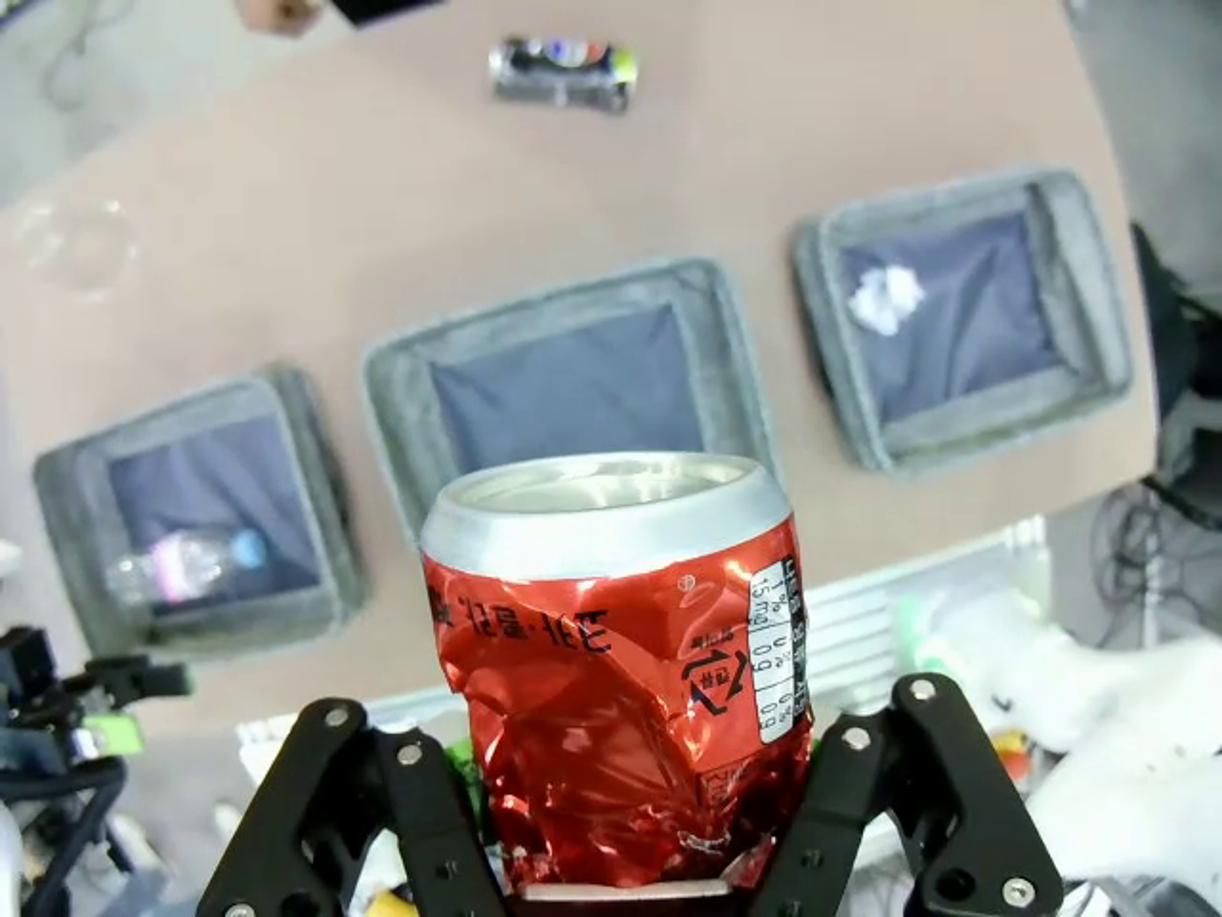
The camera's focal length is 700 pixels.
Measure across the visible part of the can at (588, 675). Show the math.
Real span ~ 5.1 cm
Edges: (450, 684), (804, 662)
Span in pixels = sqrt((804 - 450)**2 + (684 - 662)**2) = 355 px
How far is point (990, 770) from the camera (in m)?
0.086
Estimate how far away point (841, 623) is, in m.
0.784
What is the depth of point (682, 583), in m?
0.084
